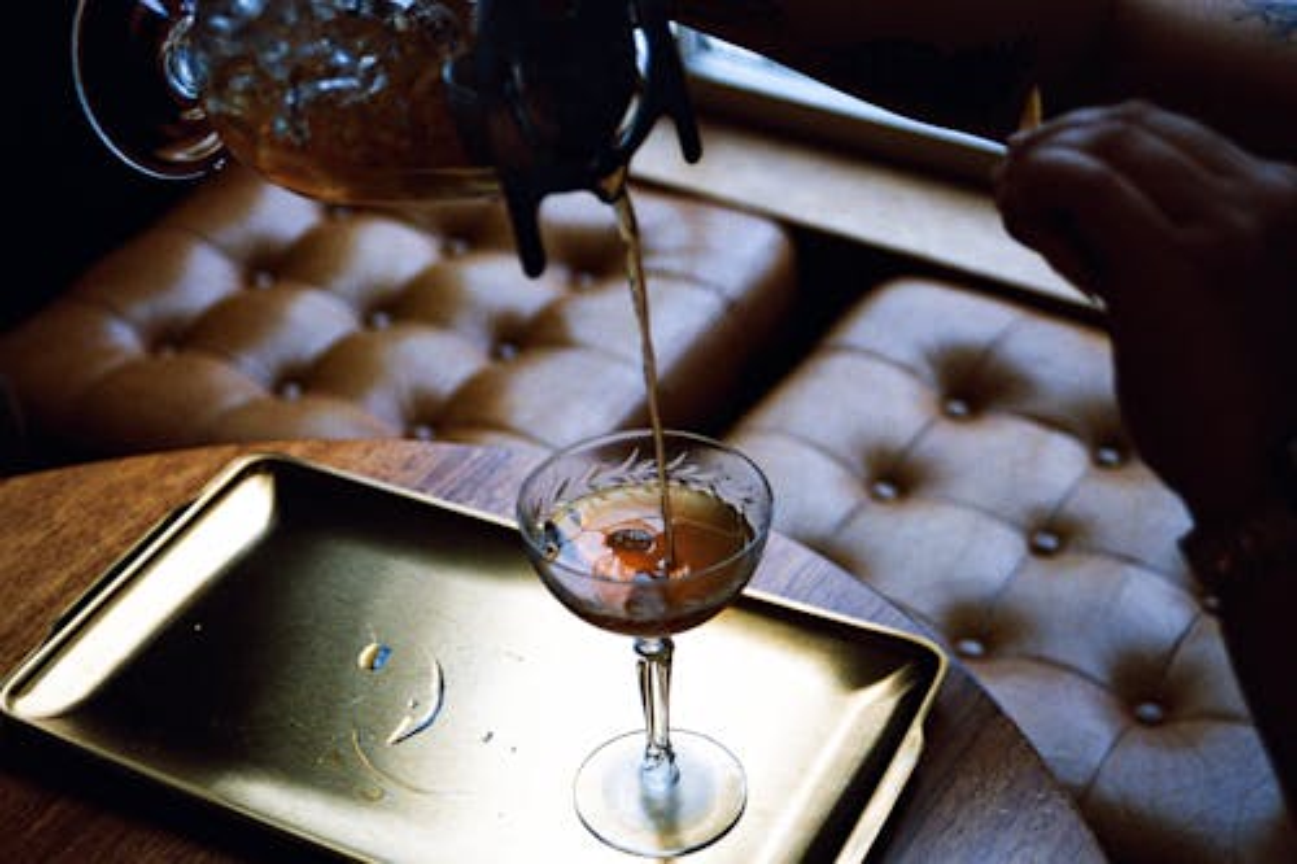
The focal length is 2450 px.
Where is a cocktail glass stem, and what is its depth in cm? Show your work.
Position in the image: (657, 712)
Edge pixels: (654, 639), (660, 790)
Apparent span = √((660 − 654)² + (790 − 639)²) = 151 px
Actual span ≈ 5.8 cm
Depth = focal length × actual span ÷ apparent span = 2450 × 5.8 ÷ 151 = 94.1 cm
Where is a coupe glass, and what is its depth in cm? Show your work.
Position in the image: (652, 603)
Edge pixels: (642, 432), (662, 852)
Apparent span = √((662 − 642)² + (852 − 432)²) = 420 px
Actual span ≈ 15.9 cm
Depth = focal length × actual span ÷ apparent span = 2450 × 15.9 ÷ 420 = 92.8 cm
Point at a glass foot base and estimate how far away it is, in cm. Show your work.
Position in the image: (657, 800)
Edge pixels: (574, 800), (745, 792)
Apparent span = √((745 − 574)² + (800 − 792)²) = 171 px
Actual span ≈ 6.5 cm
Depth = focal length × actual span ÷ apparent span = 2450 × 6.5 ÷ 171 = 93.1 cm
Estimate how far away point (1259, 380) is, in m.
0.742
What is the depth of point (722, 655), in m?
0.984
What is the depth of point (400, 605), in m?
1.017
